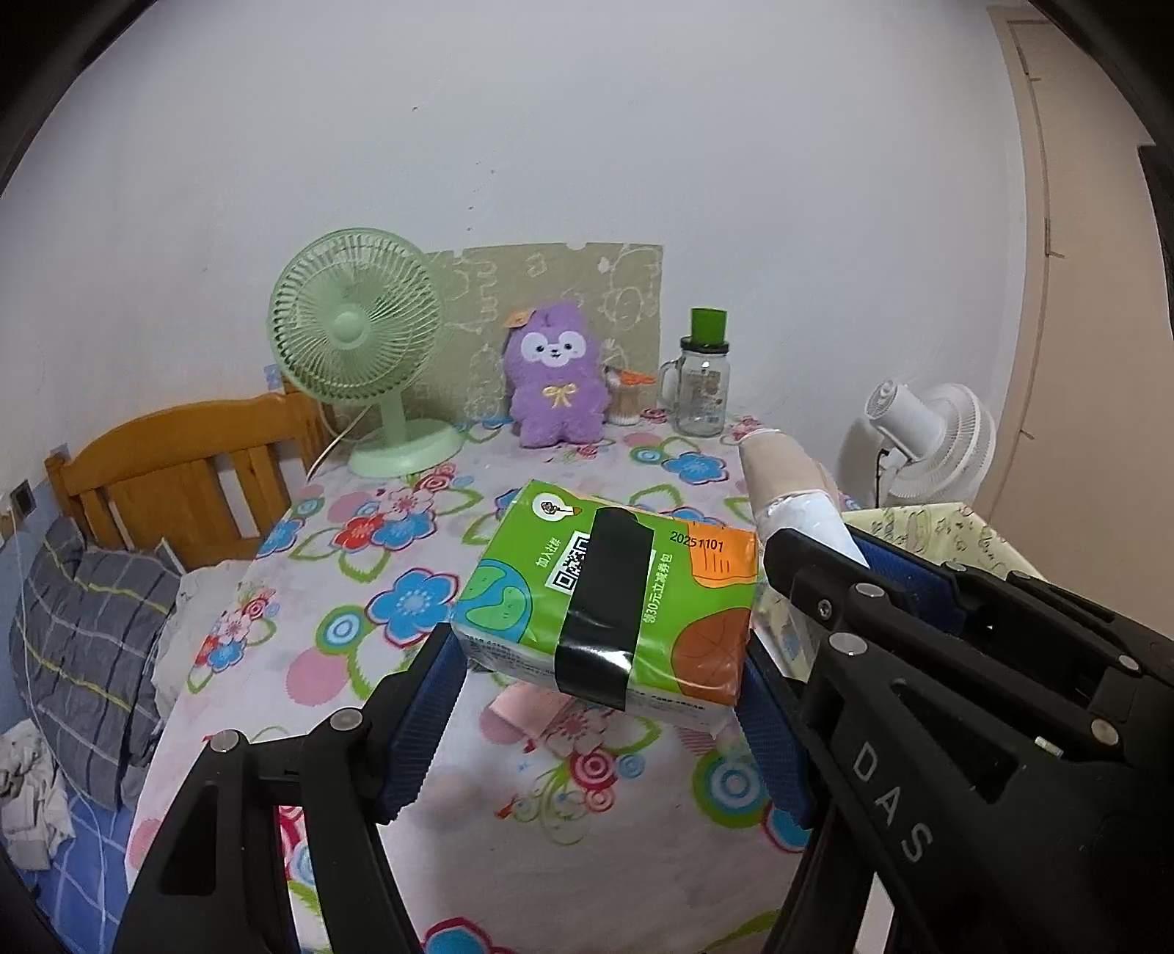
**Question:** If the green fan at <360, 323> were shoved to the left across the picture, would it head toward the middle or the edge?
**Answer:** the edge

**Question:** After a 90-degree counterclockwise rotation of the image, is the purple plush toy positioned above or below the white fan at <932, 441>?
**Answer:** below

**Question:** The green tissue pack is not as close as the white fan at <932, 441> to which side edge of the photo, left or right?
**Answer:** right

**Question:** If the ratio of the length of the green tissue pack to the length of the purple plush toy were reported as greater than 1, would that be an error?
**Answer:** yes

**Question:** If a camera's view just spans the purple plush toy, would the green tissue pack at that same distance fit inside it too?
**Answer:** yes

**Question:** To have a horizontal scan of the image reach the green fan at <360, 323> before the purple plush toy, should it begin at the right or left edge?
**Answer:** left

